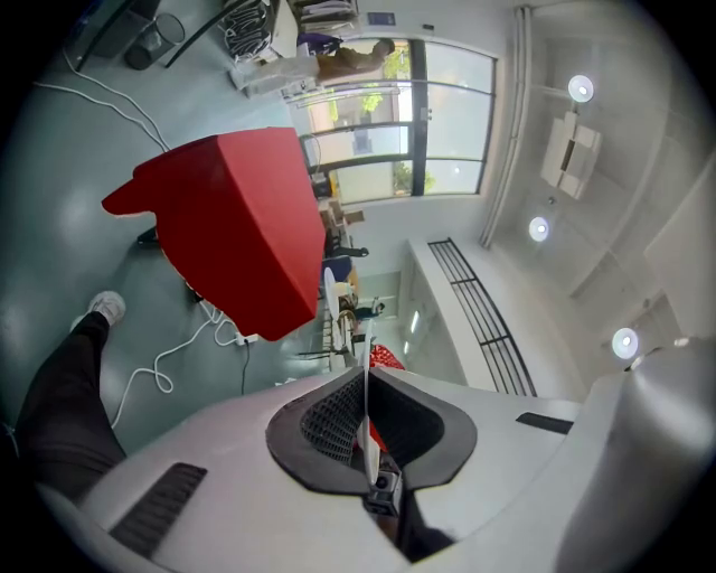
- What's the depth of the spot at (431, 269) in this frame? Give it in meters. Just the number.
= 3.73
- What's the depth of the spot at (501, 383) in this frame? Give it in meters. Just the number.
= 2.18
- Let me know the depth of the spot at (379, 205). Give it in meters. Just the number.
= 3.66
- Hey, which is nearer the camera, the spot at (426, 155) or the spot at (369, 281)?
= spot at (426, 155)
